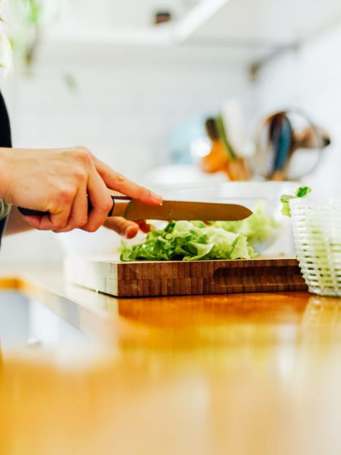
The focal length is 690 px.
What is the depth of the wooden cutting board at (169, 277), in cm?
100.9
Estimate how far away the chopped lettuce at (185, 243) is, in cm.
105.6
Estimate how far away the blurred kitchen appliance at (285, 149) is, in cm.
180.3
